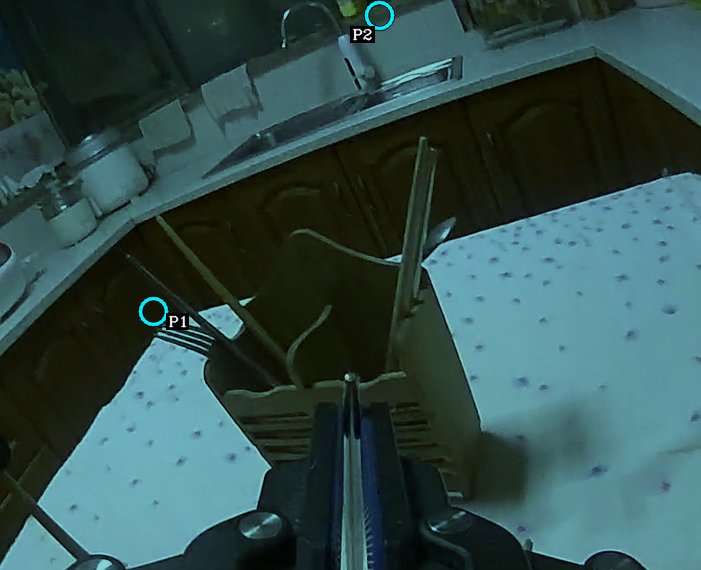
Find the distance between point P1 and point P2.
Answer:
about 1.21 m
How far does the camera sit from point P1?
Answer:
about 1.61 m
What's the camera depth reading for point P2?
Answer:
about 1.63 m
